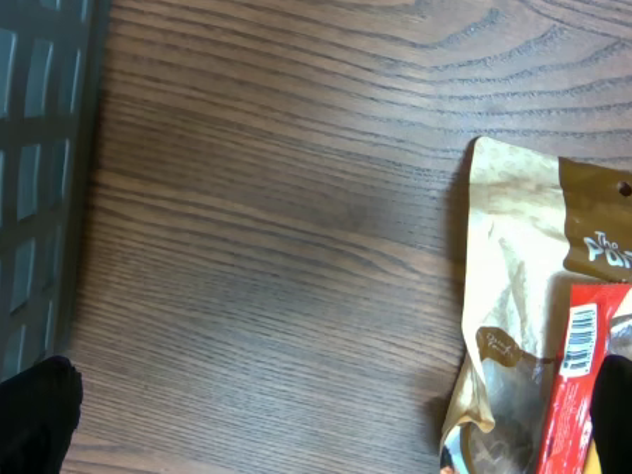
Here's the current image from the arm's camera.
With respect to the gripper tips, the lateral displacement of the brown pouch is 4.6 in right.
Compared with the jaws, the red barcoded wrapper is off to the right.
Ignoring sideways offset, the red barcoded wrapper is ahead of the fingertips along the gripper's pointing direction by 3.7 in.
